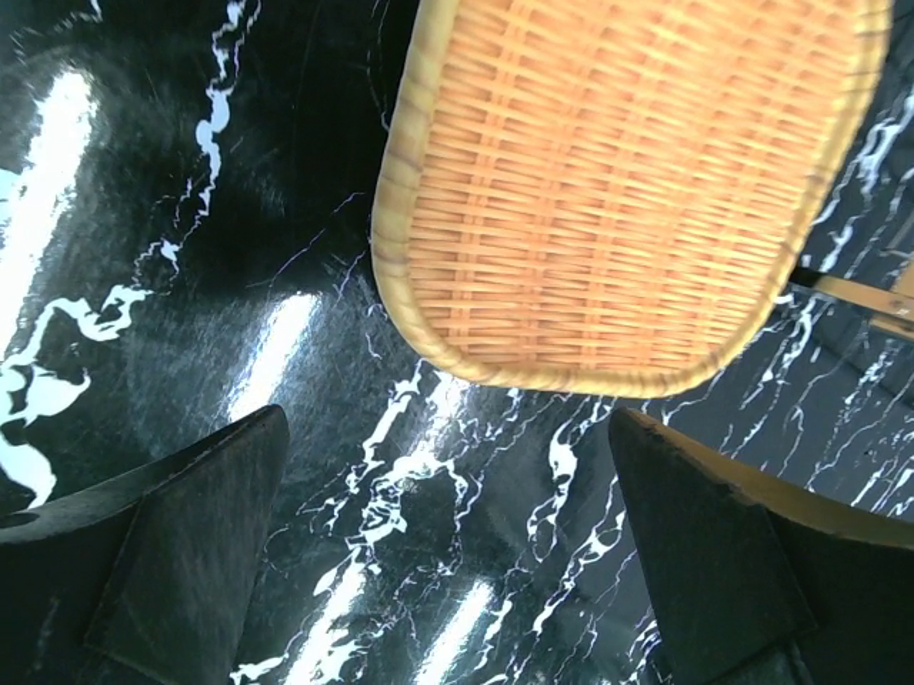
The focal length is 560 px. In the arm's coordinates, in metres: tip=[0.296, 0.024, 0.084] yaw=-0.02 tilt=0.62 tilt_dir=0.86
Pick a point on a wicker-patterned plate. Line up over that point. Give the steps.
Wicker-patterned plate: at (607, 170)
Where the gripper would land: (373, 328)
Offset right in the image ≈ 0.092 m
Offset up in the image ≈ 0.057 m
Image right, in the arm's axes = (cos(yaw), sin(yaw)) = (cos(-0.02), sin(-0.02)) = (1.000, -0.020)
Image up, in the arm's axes = (-sin(yaw), cos(yaw)) = (0.020, 1.000)
Move = offset right × image right + offset up × image up = 0.092 × (1.000, -0.020) + 0.057 × (0.020, 1.000) = (0.093, 0.055) m
Goal = tip + move = (0.296, 0.024) + (0.093, 0.055) = (0.389, 0.079) m
Distance to move = √(0.093² + 0.055²) = 0.108 m
Lined up already (within 0.02 m)? 0.108 ≥ 0.02, so no
